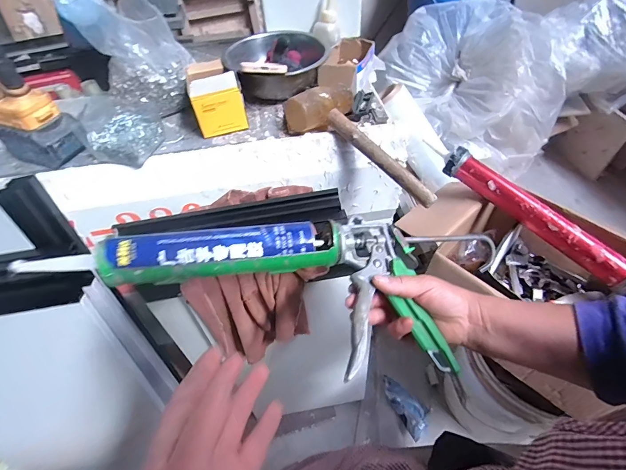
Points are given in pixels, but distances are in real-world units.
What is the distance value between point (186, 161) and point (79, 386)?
61.1 cm

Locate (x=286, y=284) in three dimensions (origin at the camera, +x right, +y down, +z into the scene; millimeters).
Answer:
(-42, 78, 532)

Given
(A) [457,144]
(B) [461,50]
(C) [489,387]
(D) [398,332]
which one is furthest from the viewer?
(B) [461,50]

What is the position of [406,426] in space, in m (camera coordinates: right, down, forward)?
(0.269, 0.551, 0.973)

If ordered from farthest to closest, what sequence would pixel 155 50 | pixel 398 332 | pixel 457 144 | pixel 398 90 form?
1. pixel 457 144
2. pixel 398 90
3. pixel 155 50
4. pixel 398 332

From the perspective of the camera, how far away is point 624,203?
157.2 cm

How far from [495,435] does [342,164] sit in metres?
0.800

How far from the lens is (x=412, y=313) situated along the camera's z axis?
0.367m

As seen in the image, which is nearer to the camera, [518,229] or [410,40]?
[518,229]

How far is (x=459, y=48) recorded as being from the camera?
1.459 m

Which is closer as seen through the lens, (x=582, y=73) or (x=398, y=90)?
(x=398, y=90)

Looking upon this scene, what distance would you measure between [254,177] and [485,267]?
0.390m

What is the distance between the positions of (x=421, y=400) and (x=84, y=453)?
3.018 ft

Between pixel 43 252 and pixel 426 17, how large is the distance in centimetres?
172.3

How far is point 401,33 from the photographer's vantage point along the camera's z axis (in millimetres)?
1558

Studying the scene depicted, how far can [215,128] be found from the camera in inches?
22.64

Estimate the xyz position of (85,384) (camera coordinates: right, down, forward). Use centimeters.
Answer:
(-52.6, 34.5, 78.4)

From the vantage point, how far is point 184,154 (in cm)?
56.3

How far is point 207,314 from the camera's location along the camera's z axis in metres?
0.546

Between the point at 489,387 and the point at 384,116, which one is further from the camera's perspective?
the point at 489,387

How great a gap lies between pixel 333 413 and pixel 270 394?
20.3 centimetres

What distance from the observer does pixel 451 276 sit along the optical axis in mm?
639

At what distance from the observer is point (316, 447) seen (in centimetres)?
99.4
